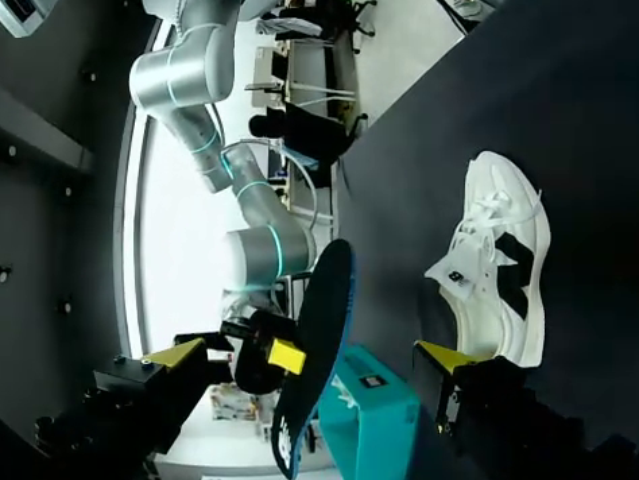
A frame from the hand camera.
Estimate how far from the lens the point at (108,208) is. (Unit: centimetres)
255 cm
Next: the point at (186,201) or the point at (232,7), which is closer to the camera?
the point at (232,7)
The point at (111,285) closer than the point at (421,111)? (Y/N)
N
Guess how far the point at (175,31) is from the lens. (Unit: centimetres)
291 cm
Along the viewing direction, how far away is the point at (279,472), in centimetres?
257 cm
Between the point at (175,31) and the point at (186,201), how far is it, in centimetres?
262 cm
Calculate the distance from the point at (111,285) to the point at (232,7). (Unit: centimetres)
320 cm
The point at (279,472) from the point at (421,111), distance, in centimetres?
376 cm
